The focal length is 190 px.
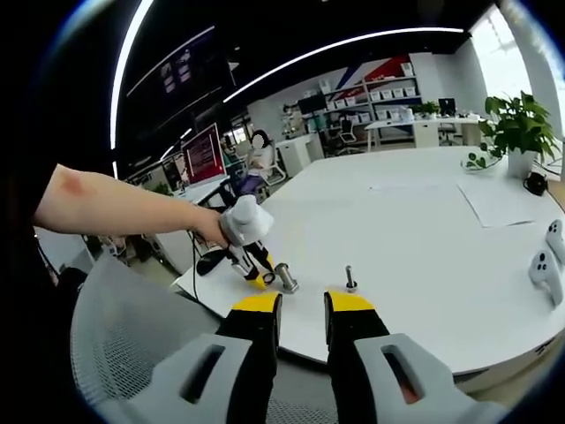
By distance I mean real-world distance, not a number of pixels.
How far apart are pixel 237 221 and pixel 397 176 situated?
0.658 meters

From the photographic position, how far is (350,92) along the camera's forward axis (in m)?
4.330

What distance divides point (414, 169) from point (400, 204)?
326 millimetres

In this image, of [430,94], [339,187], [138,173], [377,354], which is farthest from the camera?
[138,173]

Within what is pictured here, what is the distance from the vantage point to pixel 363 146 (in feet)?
14.738

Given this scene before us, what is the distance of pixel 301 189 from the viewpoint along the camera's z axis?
87.2 centimetres

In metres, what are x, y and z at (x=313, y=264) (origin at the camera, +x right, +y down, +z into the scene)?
(0.041, 0.121, 0.403)

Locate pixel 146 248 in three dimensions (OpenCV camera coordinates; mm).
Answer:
(-3075, 786, 2850)

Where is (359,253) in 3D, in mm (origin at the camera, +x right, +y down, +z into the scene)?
(140, 95, 383)

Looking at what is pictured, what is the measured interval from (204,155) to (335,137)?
403.2 cm

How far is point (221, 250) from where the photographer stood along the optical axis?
1.817 feet

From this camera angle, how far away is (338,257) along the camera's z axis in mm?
397

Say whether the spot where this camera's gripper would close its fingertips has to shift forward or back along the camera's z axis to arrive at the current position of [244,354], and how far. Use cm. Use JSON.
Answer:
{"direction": "back", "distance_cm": 7.8}

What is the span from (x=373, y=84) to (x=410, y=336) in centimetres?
550.1

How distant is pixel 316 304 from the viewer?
1.000 ft

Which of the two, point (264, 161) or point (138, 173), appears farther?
point (138, 173)

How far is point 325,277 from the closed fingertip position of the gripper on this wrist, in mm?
248

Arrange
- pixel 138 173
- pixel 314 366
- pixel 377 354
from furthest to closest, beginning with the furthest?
pixel 138 173
pixel 314 366
pixel 377 354

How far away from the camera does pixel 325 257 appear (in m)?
0.411

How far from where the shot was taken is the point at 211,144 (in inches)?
28.66

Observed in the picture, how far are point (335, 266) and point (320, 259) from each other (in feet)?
0.144

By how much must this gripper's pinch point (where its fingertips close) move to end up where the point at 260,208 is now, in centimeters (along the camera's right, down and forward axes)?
(-6.9, -5.8, 17.8)

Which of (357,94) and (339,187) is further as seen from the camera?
(357,94)

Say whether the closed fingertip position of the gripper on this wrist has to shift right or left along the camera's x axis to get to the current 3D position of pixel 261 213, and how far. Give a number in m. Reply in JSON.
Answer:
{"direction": "left", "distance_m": 0.067}

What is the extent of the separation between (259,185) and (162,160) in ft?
12.310

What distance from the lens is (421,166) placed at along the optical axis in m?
0.688

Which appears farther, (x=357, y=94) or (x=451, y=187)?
(x=357, y=94)
